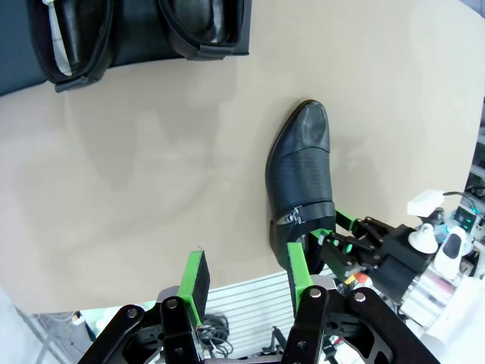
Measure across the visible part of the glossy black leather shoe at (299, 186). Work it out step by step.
Physical span: about 20.2 cm
Edges: (294, 111), (304, 250)
Apparent span = sqrt((304 - 294)^2 + (250 - 111)^2) = 139 px
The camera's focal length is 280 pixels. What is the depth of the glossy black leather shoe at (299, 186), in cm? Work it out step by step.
Distance = focal length * physical span / apparent span = 280 * 20.2 / 139 = 40.7 cm
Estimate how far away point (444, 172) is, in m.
0.59
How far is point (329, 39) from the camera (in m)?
0.36
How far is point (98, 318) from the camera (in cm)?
58.4
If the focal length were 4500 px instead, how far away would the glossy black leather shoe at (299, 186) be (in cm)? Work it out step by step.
Distance = focal length * physical span / apparent span = 4500 * 20.2 / 139 = 654.0 cm
